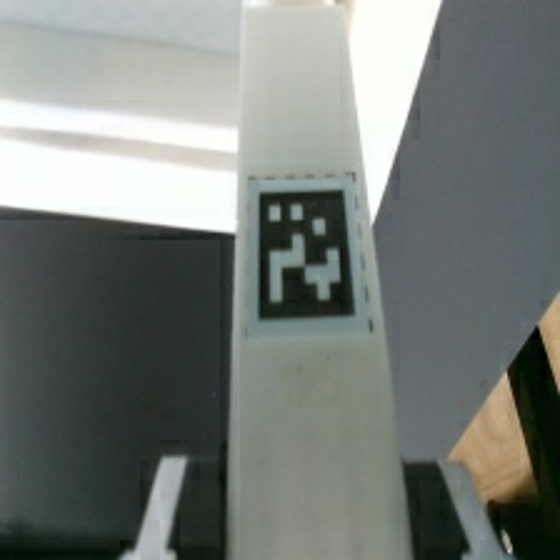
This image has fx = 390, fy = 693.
How far away does point <76, 453> sit from the point where this was shot, in centimeters? 31.2
Length of the straight line joining point <208, 53> and point <11, 441>, in centimeters? 25.3
Guess how far point <68, 33> is from the lens. Measure in centimeters. 15.0
If I'm looking through this camera, how far away is point <11, 441>, in centimeters? 29.7
If I'm looking through this camera, how far away is point <453, 236>, in centimeters? 22.5
